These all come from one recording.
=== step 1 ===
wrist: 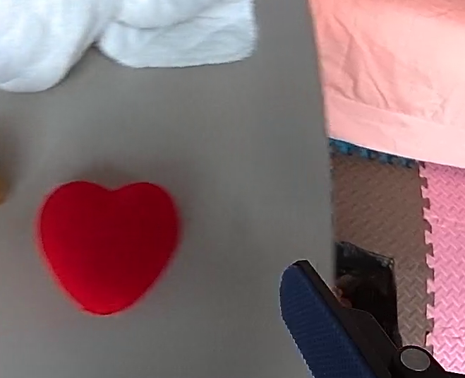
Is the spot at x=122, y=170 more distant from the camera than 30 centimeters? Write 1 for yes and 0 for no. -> 0
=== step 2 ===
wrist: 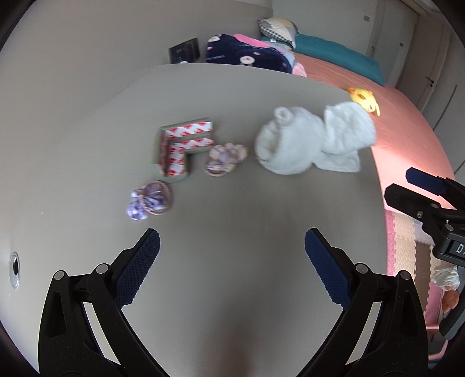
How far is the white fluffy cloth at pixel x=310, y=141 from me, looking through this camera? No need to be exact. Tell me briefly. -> 14 centimeters.
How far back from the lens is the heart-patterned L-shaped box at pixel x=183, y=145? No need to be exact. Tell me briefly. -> Roughly 18 centimeters from the viewpoint.
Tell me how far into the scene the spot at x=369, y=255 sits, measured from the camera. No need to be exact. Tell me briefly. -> Estimated at 13 centimeters.
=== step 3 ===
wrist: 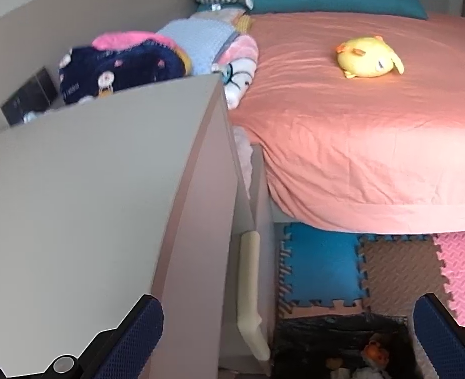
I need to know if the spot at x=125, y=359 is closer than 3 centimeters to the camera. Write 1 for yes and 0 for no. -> 0
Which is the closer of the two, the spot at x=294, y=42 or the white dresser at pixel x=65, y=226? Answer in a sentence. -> The white dresser at pixel x=65, y=226 is in front.
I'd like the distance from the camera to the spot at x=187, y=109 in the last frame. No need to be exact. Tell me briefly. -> Roughly 32 centimeters from the viewpoint.
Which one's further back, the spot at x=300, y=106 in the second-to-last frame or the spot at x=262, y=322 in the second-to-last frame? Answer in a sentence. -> My answer is the spot at x=300, y=106 in the second-to-last frame.
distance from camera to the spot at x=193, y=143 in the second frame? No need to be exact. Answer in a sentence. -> That's 18 centimeters.
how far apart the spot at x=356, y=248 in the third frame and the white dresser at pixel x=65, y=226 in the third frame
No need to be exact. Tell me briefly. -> About 95 centimeters.
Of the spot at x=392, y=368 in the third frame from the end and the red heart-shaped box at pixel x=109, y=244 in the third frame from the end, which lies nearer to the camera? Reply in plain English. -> Closer: the spot at x=392, y=368 in the third frame from the end
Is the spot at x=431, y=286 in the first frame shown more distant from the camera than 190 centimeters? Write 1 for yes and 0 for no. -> 0
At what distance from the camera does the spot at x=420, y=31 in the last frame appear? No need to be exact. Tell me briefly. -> Around 121 centimeters.
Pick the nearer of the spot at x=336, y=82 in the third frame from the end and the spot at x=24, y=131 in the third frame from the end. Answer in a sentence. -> I'd say the spot at x=24, y=131 in the third frame from the end.
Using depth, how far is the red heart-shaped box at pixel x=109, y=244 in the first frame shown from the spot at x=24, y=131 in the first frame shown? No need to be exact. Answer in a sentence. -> I get 7 centimeters.
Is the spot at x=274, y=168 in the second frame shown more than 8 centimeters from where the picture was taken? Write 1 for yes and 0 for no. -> 1
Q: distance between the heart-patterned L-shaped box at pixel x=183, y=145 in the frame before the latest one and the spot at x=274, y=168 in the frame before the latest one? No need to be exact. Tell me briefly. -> About 10 centimeters.
